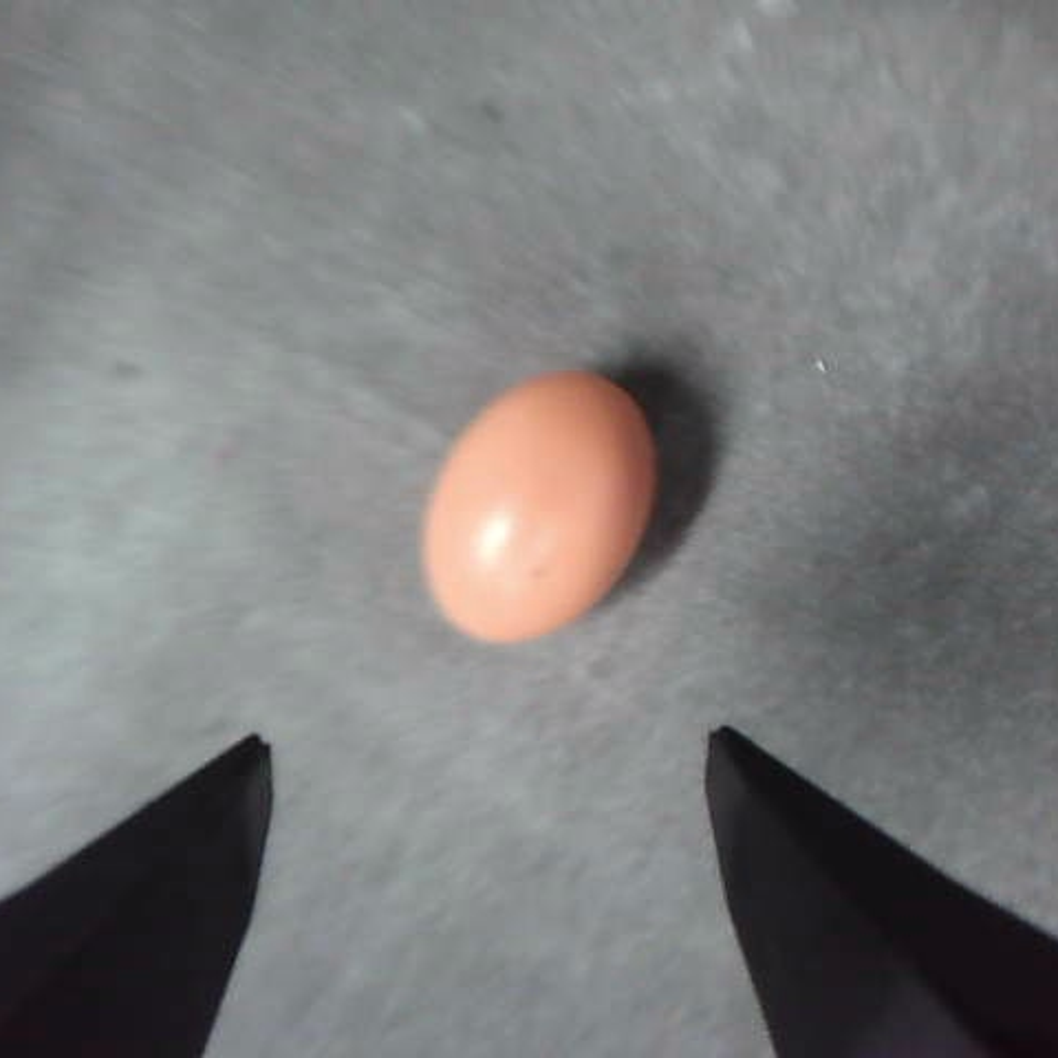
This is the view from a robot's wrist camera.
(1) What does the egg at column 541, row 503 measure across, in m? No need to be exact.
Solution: 0.06
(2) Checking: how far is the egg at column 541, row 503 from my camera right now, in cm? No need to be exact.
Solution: 19
